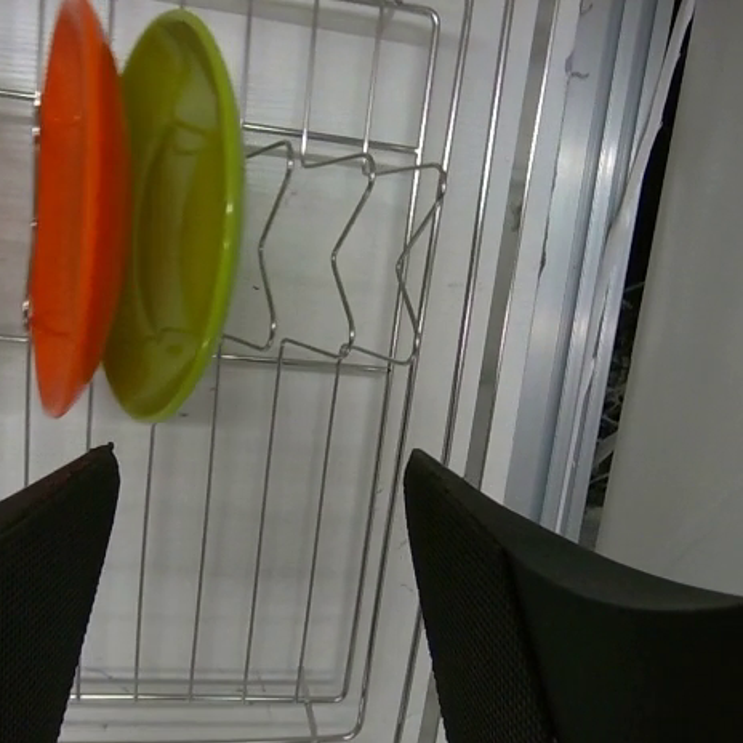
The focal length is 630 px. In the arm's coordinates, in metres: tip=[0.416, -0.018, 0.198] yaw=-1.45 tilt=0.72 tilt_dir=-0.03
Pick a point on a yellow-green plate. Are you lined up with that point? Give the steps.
Yellow-green plate: at (176, 87)
Where the gripper would land if lowered straight down: (227, 360)
Error right in the picture ≈ -0.020 m
Error up in the picture ≈ 0.108 m
Picture right, in the arm's axes = (cos(yaw), sin(yaw)) = (cos(-1.45), sin(-1.45)) = (0.121, -0.993)
Picture up, in the arm's axes = (-sin(yaw), cos(yaw)) = (0.993, 0.121)
Move = error right × picture right + error up × picture up = -0.020 × (0.121, -0.993) + 0.108 × (0.993, 0.121) = (0.105, 0.033) m
Target = tip + move = (0.416, -0.018) + (0.105, 0.033) = (0.521, 0.015) m
Distance to move = √(0.105² + 0.033²) = 0.110 m
Lined up (within 0.02 m)? 0.110 ≥ 0.02, so no
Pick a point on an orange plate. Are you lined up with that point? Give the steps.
Orange plate: at (84, 192)
Where the gripper would land if lowered straight down: (227, 360)
Error right in the picture ≈ -0.043 m
Error up in the picture ≈ 0.066 m
Picture right, in the arm's axes = (cos(yaw), sin(yaw)) = (cos(-1.45), sin(-1.45)) = (0.121, -0.993)
Picture up, in the arm's axes = (-sin(yaw), cos(yaw)) = (0.993, 0.121)
Move = error right × picture right + error up × picture up = -0.043 × (0.121, -0.993) + 0.066 × (0.993, 0.121) = (0.060, 0.051) m
Target = tip + move = (0.416, -0.018) + (0.060, 0.051) = (0.476, 0.033) m
Distance to move = √(0.060² + 0.051²) = 0.079 m
Lined up (within 0.02 m)? 0.079 ≥ 0.02, so no
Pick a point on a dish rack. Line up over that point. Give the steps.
Dish rack: at (255, 615)
Where the gripper would land if lowered straight down: (227, 360)
Error right in the picture ≈ 0.015 m
Error up in the picture ≈ -0.152 m
Picture right, in the arm's axes = (cos(yaw), sin(yaw)) = (cos(-1.45), sin(-1.45)) = (0.121, -0.993)
Picture up, in the arm's axes = (-sin(yaw), cos(yaw)) = (0.993, 0.121)
Move = error right × picture right + error up × picture up = 0.015 × (0.121, -0.993) + (-0.152) × (0.993, 0.121) = (-0.149, -0.033) m
Target = tip + move = (0.416, -0.018) + (-0.149, -0.033) = (0.267, -0.051) m
Distance to move = √((-0.149)² + (-0.033)²) = 0.153 m
Lined up before the move (within 0.02 m)? 0.153 ≥ 0.02, so no
